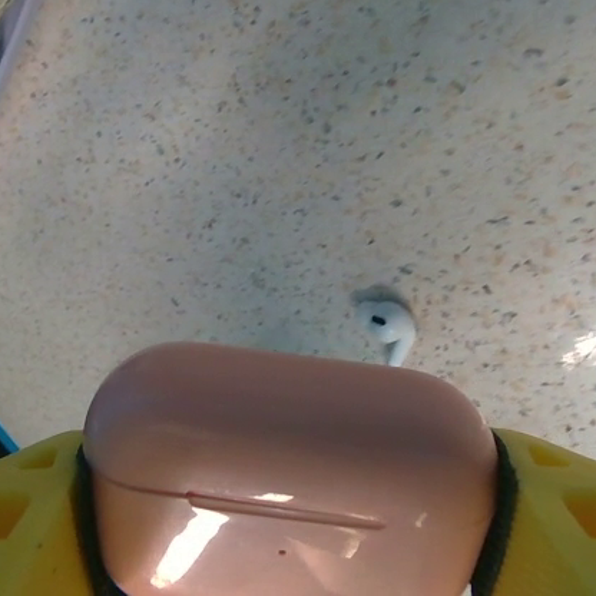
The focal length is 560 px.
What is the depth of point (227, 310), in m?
0.27
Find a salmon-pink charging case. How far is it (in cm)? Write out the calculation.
Position in the image: (255, 473)
Edges: (92, 469), (494, 469)
Apparent size = 494 − 92 = 402 px
True size ≈ 5.4 cm
Depth = focal length × true size / apparent size = 560 × 5.4 / 402 = 7.5 cm
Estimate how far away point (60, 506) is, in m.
0.07
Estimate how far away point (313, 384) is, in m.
0.08
